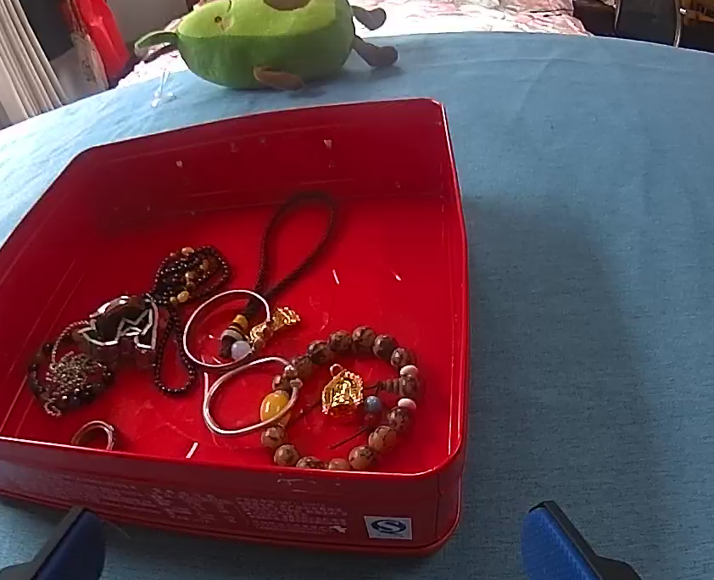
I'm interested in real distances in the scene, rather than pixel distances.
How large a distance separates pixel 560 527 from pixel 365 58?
1.620ft

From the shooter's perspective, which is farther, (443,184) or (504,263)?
(443,184)

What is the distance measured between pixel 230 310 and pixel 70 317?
0.111m

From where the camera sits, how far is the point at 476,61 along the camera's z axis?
49.0 centimetres

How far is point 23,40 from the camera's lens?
61.22 inches

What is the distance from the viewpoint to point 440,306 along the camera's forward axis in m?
0.259

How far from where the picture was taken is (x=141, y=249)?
33.2 cm

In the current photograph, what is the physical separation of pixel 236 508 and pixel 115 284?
20.8 cm

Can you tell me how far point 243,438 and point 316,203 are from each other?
6.79 inches

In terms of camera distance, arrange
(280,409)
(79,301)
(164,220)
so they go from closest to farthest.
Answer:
(280,409) → (79,301) → (164,220)

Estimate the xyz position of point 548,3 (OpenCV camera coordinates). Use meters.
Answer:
(0.784, -1.174, 1.784)

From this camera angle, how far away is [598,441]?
7.65 inches

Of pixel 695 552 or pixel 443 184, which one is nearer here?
pixel 695 552

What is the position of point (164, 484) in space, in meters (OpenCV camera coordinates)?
(-0.061, 0.061, 0.149)

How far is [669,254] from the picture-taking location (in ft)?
0.873

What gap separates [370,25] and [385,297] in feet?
1.316

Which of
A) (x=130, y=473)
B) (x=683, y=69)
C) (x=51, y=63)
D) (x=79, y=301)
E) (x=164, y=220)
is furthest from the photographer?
(x=51, y=63)

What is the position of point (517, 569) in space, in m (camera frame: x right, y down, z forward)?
(0.060, 0.098, 0.163)

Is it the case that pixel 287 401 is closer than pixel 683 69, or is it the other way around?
pixel 287 401

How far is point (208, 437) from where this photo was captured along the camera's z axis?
218mm

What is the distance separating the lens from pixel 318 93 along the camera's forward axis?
0.471 m

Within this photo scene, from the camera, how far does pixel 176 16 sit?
2364mm

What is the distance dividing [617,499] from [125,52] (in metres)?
2.470
